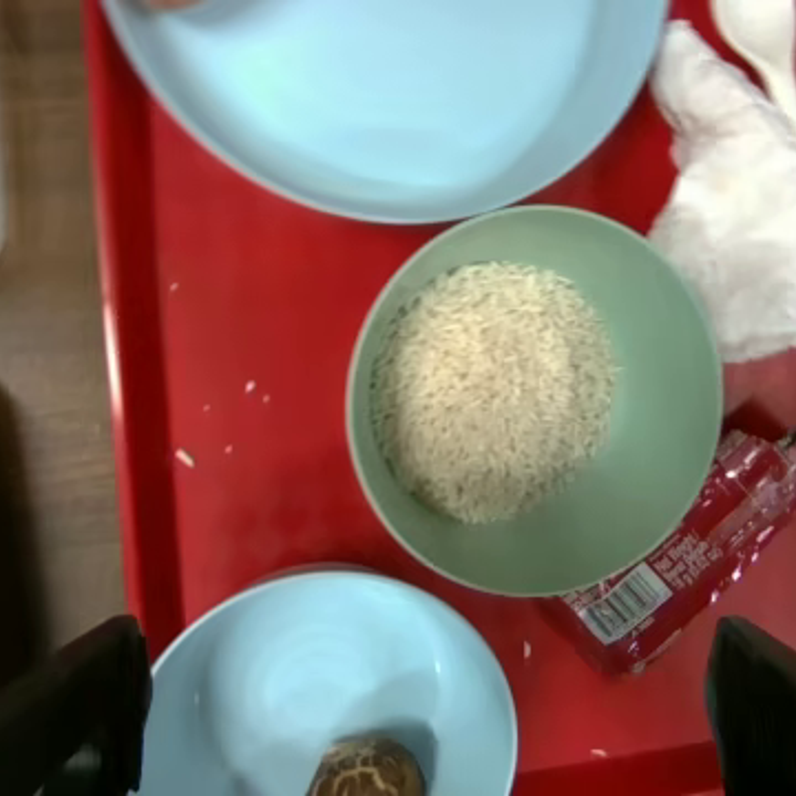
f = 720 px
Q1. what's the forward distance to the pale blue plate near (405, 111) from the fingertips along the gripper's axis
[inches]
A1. 7.6 in.

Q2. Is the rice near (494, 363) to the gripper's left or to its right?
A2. Right.

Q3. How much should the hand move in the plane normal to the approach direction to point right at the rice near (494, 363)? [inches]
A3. Right 0.8 in / down 1.0 in.

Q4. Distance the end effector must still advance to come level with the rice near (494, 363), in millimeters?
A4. 154 mm.

